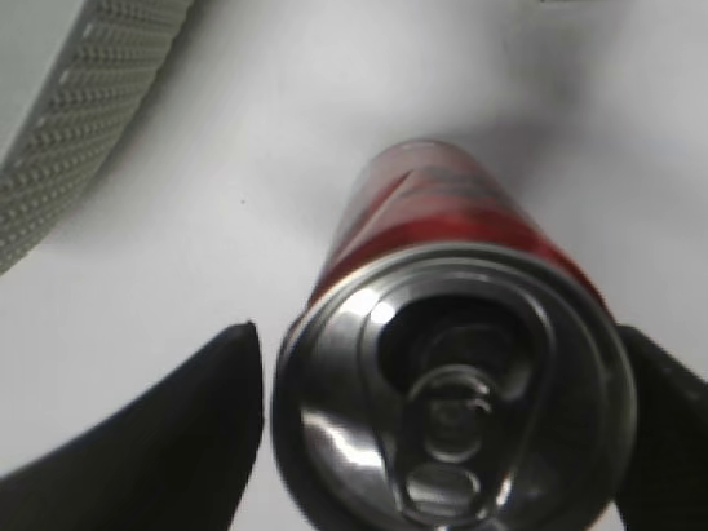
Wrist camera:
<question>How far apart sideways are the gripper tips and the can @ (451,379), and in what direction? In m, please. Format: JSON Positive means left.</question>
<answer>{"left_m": -0.003}</answer>
